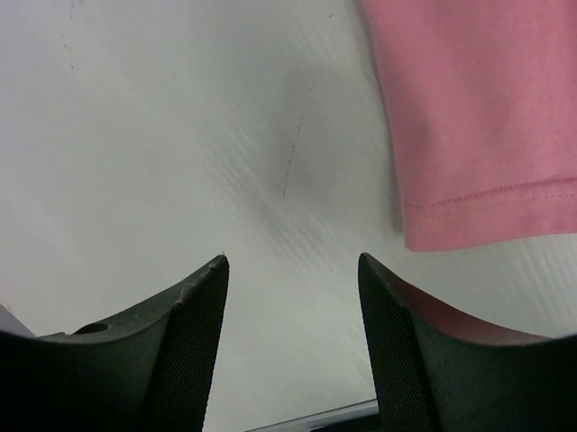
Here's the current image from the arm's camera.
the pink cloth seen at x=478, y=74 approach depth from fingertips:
50 mm
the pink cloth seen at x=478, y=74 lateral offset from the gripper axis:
right by 74 mm
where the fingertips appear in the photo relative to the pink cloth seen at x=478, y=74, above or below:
below
